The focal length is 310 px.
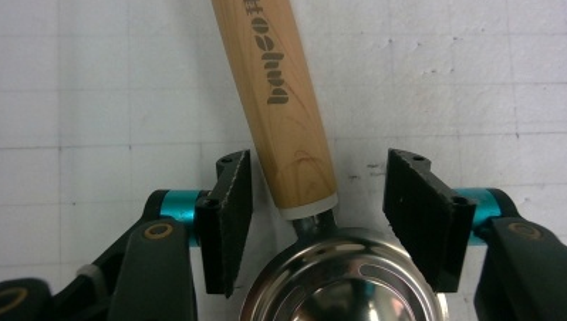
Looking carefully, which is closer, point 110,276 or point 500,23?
point 110,276

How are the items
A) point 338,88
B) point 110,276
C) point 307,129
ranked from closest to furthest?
point 110,276
point 307,129
point 338,88

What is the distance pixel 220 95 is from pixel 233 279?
0.217 feet

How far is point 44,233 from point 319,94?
0.355ft

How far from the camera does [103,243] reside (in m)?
0.108

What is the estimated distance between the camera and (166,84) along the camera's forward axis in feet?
0.367

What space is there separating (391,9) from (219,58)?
69 mm

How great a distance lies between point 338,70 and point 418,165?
0.052 m

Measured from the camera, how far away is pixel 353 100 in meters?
0.116

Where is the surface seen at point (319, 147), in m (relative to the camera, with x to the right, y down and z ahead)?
(0.011, -0.004, 0.096)

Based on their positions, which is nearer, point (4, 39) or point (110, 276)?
point (110, 276)

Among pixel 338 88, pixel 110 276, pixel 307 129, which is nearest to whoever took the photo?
pixel 110 276

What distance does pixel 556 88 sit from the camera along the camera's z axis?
121 mm

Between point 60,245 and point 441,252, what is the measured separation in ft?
0.390

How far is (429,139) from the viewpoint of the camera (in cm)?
11.7

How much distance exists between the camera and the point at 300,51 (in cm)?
9.5

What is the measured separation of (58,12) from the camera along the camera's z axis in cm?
11.1

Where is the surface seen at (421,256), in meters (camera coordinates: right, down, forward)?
(0.034, 0.023, 0.075)

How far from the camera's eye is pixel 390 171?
9.0 cm

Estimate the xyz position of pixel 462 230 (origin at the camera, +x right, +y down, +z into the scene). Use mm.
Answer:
(38, 15, 65)

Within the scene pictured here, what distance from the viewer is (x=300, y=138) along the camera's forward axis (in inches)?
3.70

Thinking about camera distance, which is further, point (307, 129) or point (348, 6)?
point (348, 6)

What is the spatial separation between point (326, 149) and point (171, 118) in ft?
0.186
